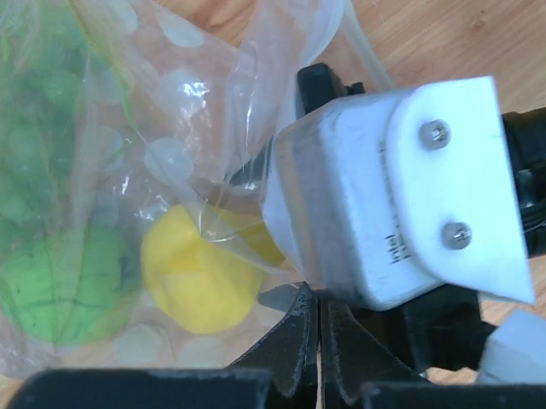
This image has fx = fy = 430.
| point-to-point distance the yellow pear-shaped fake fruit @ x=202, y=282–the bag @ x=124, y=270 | 0.057 meters |
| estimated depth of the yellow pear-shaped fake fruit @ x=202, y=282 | 0.217 meters |
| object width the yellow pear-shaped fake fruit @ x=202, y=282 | 0.068 meters |
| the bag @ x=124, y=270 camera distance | 0.240 meters |
